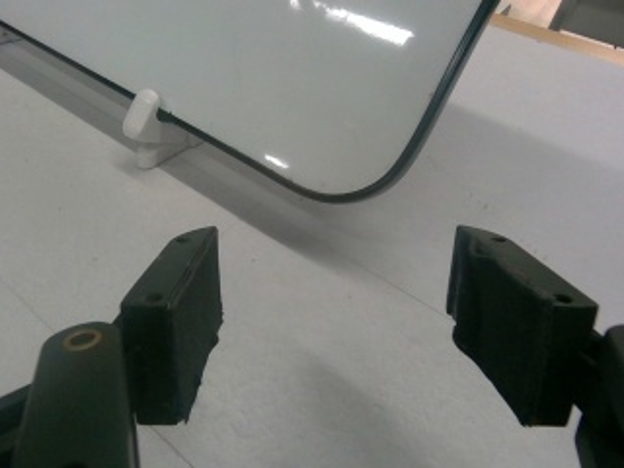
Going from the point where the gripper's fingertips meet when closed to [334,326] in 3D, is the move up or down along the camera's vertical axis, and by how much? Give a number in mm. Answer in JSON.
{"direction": "down", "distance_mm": 28}

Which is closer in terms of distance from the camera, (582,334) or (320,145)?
(582,334)

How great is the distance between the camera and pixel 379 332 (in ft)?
0.514

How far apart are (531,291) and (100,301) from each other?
141 mm

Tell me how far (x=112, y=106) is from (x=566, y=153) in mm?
260

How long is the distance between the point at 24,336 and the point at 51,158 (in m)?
0.097

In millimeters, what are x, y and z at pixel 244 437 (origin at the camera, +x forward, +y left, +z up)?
(128, 21, -62)

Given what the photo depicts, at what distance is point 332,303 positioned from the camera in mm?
163

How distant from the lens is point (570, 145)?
0.252 meters

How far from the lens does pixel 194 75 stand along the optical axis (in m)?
0.180

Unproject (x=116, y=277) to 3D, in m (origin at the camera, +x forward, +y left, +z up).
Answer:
(0.160, 0.075, -0.017)

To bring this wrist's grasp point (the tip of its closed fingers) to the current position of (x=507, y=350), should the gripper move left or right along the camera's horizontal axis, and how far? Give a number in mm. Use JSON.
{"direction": "right", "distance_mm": 32}

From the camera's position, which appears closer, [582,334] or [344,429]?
[582,334]

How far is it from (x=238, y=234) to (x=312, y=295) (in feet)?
0.139

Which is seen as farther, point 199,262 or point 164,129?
point 164,129

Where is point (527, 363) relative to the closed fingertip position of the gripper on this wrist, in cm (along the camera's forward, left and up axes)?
(-3.7, -3.3, -1.6)

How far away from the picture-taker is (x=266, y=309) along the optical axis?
158 mm

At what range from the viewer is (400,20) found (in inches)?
5.84

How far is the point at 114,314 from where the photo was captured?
14.9 cm

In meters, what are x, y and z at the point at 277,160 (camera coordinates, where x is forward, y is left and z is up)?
(0.166, 0.014, 0.029)

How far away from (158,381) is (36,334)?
0.332 ft

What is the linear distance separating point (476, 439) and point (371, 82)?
4.88 inches

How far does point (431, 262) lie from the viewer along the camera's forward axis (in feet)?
0.595

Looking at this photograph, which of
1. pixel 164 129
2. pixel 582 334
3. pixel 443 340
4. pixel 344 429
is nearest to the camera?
pixel 582 334

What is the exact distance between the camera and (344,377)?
143mm

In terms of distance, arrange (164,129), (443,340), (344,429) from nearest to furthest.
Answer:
(344,429) → (443,340) → (164,129)

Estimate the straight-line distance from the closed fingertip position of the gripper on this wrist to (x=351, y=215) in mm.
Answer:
85
